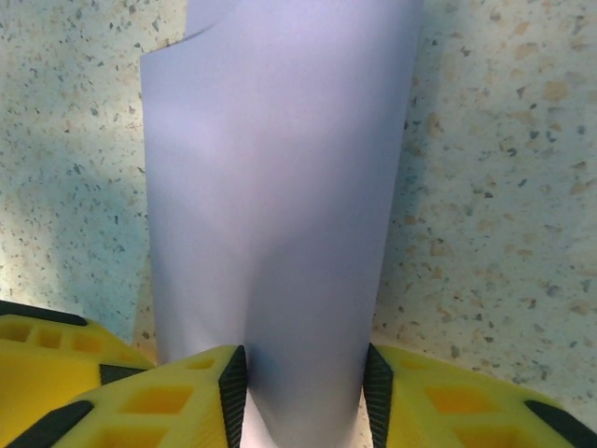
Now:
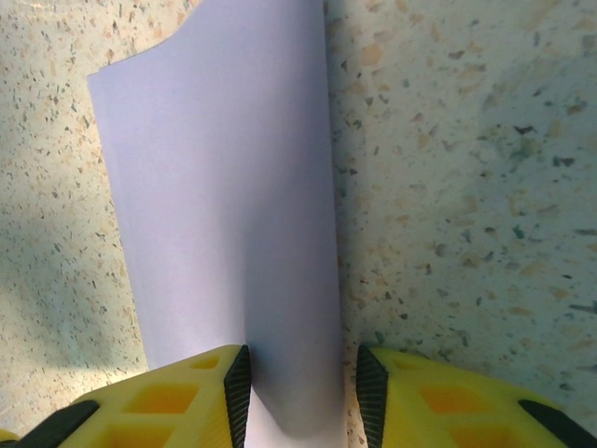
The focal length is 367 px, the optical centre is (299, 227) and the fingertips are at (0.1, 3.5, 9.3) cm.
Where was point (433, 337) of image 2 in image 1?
[512, 364]
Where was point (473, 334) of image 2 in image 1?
[555, 371]
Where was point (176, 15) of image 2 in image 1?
out of view
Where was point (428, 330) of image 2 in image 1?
[509, 357]
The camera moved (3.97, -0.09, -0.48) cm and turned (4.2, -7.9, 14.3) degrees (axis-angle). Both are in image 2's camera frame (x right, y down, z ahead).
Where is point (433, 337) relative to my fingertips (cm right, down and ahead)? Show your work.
Same point in image 1: (512, 364)
Lens distortion: small
Without the rotation = (512, 364) rotated by (-4.2, 7.9, -14.3) degrees = (629, 340)
Parallax in x = 629 - 433 = 196 px
Pixels from centre = 629 - 299 = 330 px
Depth = (focal length * move right - pixels from centre * move ahead) / parallax = (367 * 3.97 - 330 * (-0.48)) / 196 = (1456.99 - (-158.4)) / 196 = 1615.39 / 196 = 8.2 cm
Right of the camera = (x - centre x) * depth / focal length = (433 - 299) * 8.2 / 367 = 3.0 cm
Down from the camera = (y - centre y) * depth / focal length = (337 - 227) * 8.2 / 367 = 2.5 cm
Offset = (right, down, depth) - fingertips = (3.0, 2.5, 8.2) - (0.1, 3.5, 9.3) = (2.9, -1.0, -1.1) cm
Between the fingers? maybe
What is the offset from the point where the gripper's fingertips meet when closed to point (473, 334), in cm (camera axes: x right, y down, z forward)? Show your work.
Same point in image 1: (555, 371)
Lens distortion: small
Without the rotation = (555, 371) rotated by (-4.2, 7.9, -14.3) degrees = (685, 337)
Parallax in x = 685 - 473 = 212 px
Pixels from centre = 685 - 299 = 386 px
Depth = (focal length * move right - pixels from centre * move ahead) / parallax = (367 * 3.97 - 386 * (-0.48)) / 212 = (1456.99 - (-185.28)) / 212 = 1642.27 / 212 = 7.7 cm
Right of the camera = (x - centre x) * depth / focal length = (473 - 299) * 7.7 / 367 = 3.7 cm
Down from the camera = (y - centre y) * depth / focal length = (334 - 227) * 7.7 / 367 = 2.2 cm
Offset = (right, down, depth) - fingertips = (3.7, 2.2, 7.7) - (0.1, 3.5, 9.3) = (3.6, -1.3, -1.6) cm
Between the fingers? maybe
